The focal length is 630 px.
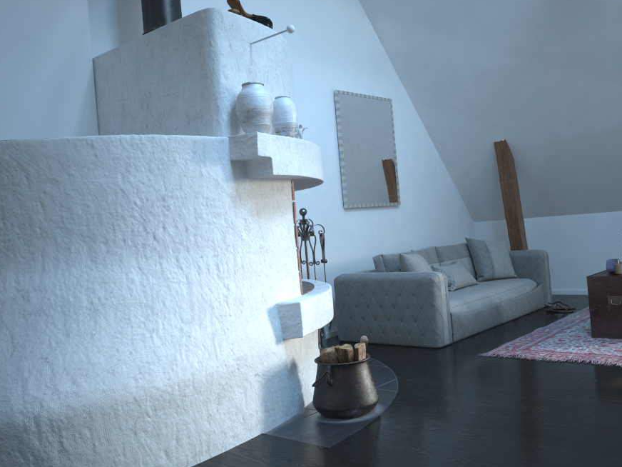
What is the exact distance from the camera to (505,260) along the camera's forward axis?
6.73m

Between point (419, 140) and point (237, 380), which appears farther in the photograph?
point (419, 140)

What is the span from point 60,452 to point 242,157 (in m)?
1.64

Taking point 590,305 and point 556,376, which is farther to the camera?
point 590,305

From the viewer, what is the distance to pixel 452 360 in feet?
15.3

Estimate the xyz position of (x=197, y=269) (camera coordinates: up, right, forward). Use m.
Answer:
(-0.18, -0.58, 3.23)

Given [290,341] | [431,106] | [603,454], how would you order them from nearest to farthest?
[603,454] < [290,341] < [431,106]

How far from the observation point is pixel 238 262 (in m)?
3.41

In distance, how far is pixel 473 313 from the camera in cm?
556

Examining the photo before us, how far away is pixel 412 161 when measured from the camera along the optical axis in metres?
7.31

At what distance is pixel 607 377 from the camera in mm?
3843

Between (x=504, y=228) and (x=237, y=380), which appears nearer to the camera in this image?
(x=237, y=380)

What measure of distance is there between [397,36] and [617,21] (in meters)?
2.19

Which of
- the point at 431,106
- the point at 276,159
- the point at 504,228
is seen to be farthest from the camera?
the point at 504,228

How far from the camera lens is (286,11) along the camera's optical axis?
5.87 meters

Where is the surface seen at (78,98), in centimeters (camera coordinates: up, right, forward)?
(87, -150, 411)

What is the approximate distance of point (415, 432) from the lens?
318 centimetres

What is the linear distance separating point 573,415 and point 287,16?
427 cm

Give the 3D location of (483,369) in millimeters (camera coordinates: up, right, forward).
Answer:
(-929, 1183, 4311)

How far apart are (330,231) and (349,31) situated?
214 centimetres

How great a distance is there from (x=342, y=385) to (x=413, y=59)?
4.50 meters

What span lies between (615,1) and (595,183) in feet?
7.08

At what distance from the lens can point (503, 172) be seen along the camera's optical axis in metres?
7.22
